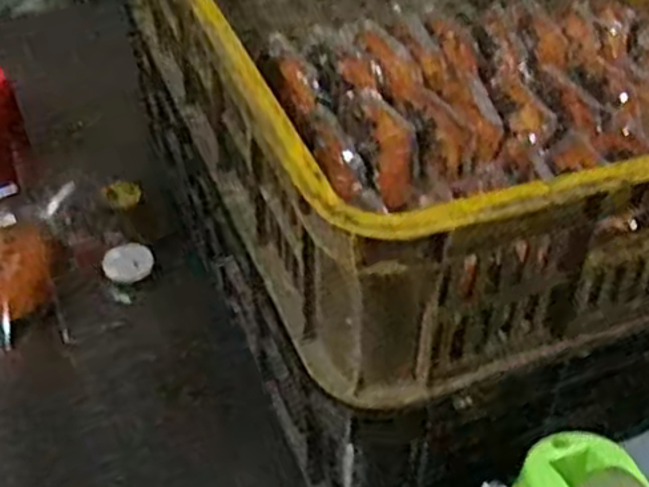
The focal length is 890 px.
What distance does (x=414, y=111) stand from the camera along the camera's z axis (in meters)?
0.637

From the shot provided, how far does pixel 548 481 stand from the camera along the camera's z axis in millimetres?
540

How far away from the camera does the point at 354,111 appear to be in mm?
619

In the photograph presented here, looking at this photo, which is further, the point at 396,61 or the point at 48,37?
the point at 48,37

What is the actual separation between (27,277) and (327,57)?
31.5 centimetres

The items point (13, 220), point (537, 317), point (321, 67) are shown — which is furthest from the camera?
point (13, 220)

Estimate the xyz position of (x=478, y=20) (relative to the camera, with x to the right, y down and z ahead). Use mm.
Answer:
(129, -188, 729)

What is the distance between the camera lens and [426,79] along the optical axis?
66.8cm

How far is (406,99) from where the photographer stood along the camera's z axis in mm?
647

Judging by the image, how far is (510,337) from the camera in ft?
1.839

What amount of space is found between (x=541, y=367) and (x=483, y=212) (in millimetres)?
172

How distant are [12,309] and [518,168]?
16.90 inches

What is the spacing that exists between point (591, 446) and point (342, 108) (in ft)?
0.919

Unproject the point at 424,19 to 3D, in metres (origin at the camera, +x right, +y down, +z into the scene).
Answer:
(0.084, -0.187, 0.728)

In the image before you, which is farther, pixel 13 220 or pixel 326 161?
pixel 13 220

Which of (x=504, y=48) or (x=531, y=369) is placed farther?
(x=504, y=48)

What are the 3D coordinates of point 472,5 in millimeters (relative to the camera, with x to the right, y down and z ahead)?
(127, -204, 743)

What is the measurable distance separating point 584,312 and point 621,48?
0.257 meters

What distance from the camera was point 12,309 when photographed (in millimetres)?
768

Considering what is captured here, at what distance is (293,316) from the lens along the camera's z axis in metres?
0.582

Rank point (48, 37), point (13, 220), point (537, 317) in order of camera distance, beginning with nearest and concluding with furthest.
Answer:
1. point (537, 317)
2. point (13, 220)
3. point (48, 37)

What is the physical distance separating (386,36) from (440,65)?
0.049m

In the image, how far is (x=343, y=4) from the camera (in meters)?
0.965
